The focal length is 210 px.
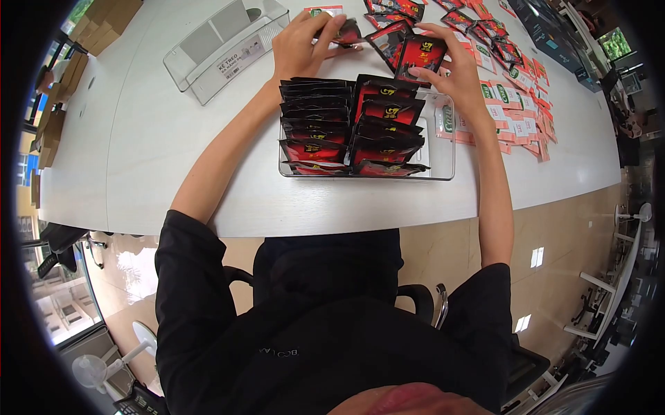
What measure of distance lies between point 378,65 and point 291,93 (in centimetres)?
18.8

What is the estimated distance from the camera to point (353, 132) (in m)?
0.211

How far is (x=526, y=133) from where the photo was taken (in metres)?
0.299

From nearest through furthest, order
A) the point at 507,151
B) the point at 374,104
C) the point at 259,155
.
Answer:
the point at 374,104 < the point at 259,155 < the point at 507,151

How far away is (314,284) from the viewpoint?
0.444 m

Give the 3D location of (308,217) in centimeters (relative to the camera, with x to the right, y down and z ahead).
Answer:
(-4.7, 3.4, 29.0)

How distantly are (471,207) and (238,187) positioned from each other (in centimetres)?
36.9

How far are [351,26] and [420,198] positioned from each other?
26.2 cm

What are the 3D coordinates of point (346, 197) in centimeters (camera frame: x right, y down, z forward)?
(0.5, 0.7, 29.3)

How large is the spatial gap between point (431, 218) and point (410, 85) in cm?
19.6

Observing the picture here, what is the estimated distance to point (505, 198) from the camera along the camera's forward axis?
0.261 metres

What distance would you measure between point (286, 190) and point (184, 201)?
0.146m

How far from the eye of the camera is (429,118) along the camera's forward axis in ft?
0.994

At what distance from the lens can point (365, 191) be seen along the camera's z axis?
0.295 m

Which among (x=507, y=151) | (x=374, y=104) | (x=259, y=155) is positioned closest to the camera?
(x=374, y=104)

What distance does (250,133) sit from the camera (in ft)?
0.845

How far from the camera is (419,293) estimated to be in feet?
1.622

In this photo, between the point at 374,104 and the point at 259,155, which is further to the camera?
the point at 259,155

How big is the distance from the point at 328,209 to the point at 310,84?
16.5 cm

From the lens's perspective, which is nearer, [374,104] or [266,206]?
[374,104]

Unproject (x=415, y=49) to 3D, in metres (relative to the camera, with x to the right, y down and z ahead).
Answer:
(0.104, -0.204, 0.241)

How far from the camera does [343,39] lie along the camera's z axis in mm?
238
